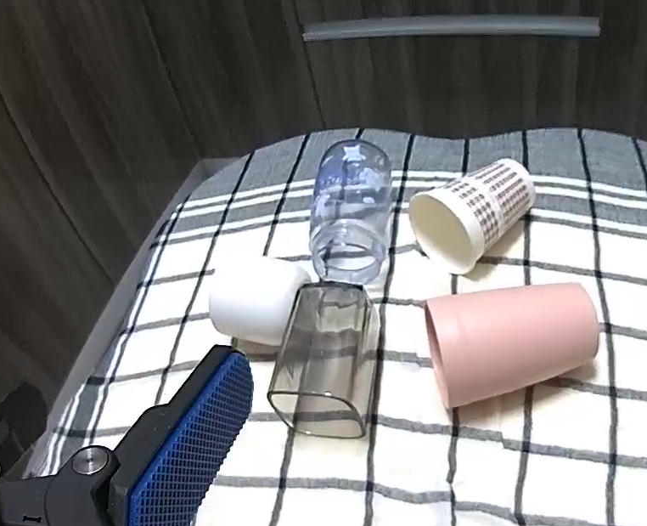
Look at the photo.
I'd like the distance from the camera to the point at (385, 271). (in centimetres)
44.1
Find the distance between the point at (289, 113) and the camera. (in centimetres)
117.0
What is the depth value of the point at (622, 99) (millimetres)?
867
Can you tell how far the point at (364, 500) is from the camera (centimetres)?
31.5
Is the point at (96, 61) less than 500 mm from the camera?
No
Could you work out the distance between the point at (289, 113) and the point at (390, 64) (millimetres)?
283
